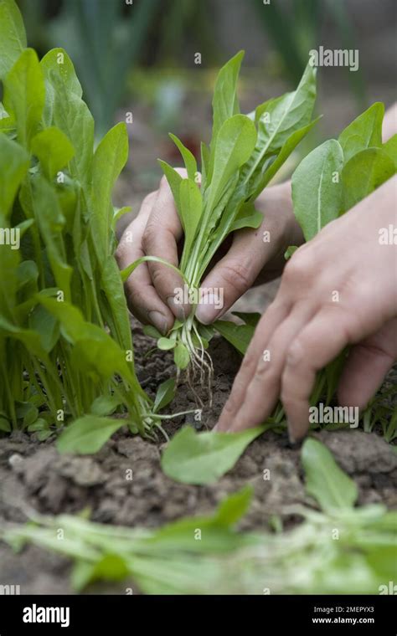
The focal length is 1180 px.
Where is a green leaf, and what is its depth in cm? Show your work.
Pixel: (106, 181)
Edge pixels: (98, 254), (116, 124)
Apparent size = √((116 − 98)² + (254 − 124)²) = 131 px
Physical size ≈ 6.2 cm
Depth = focal length × physical size ÷ apparent size = 1180 × 6.2 ÷ 131 = 55.8 cm
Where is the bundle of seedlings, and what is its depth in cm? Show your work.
Pixel: (226, 192)
Edge pixels: (176, 365), (309, 66)
Apparent size = √((309 − 176)² + (365 − 66)²) = 327 px
Physical size ≈ 16.4 cm
Depth = focal length × physical size ÷ apparent size = 1180 × 16.4 ÷ 327 = 59.2 cm
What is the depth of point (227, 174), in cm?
58.1
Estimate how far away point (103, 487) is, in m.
0.503
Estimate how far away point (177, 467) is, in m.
0.493
